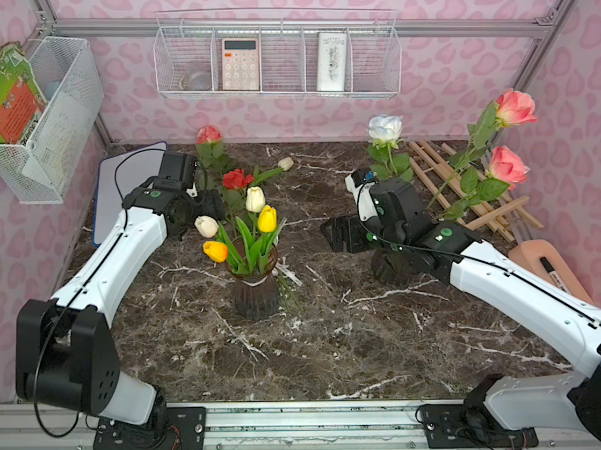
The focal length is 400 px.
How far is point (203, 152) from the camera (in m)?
1.196
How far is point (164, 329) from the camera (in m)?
0.873
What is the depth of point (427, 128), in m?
1.246
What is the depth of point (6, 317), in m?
0.825
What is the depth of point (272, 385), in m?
0.802
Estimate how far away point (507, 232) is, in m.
1.013
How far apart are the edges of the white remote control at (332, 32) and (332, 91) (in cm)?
13.5
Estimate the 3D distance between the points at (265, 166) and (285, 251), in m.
0.285
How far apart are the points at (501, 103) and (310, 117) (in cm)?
58.0
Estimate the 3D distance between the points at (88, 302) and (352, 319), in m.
0.602
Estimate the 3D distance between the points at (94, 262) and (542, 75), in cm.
112.5
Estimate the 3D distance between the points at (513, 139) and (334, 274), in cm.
69.0
